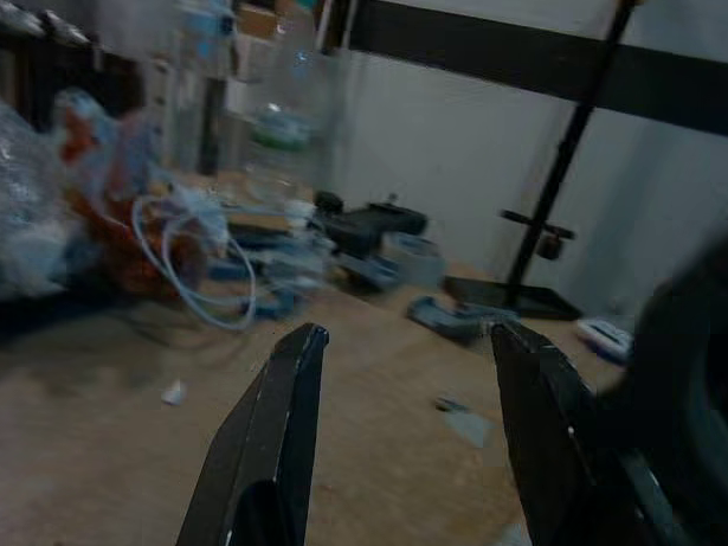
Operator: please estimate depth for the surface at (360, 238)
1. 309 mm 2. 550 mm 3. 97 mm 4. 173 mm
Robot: 2
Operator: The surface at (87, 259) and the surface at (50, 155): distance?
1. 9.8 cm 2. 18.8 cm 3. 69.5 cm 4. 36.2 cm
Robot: 1
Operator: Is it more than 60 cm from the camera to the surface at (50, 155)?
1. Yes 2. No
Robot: 2
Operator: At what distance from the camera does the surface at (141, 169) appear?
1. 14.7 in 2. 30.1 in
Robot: 1
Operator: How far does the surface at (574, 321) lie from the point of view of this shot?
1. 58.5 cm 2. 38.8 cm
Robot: 1
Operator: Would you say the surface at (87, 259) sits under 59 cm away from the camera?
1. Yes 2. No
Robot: 1
